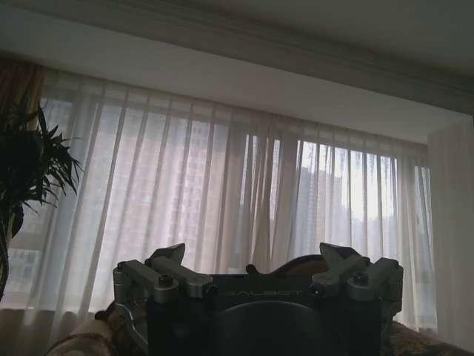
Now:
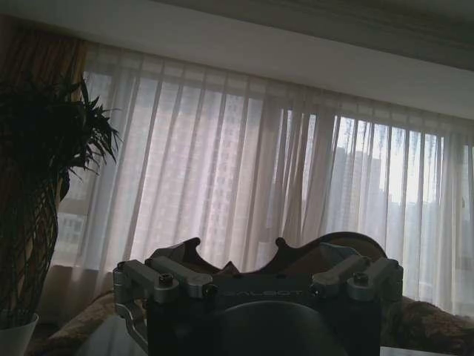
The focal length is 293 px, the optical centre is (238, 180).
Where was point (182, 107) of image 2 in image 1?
[147, 132]
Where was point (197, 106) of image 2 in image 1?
[162, 131]
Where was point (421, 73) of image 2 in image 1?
[373, 103]
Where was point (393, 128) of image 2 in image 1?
[352, 152]
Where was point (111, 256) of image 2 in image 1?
[71, 293]
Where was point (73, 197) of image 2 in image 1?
[27, 231]
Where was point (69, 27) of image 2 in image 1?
[25, 53]
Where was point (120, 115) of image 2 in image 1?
[80, 144]
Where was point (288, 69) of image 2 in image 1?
[252, 97]
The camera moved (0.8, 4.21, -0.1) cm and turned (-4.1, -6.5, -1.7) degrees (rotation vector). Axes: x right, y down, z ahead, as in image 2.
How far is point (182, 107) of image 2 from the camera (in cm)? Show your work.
In image 1: (147, 132)
Lens distortion: small
Without the rotation = (147, 132) rotated by (4.1, 6.5, 1.7) degrees = (183, 110)
Disparity in y = 110 − 107 = 3 px, too small to triangulate
Depth ≈ 253.3 cm
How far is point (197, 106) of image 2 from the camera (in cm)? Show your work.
In image 1: (162, 131)
Lens distortion: small
Without the rotation = (162, 131) rotated by (4.1, 6.5, 1.7) degrees = (198, 109)
Disparity in y = 109 − 106 = 3 px, too small to triangulate
Depth ≈ 255.1 cm
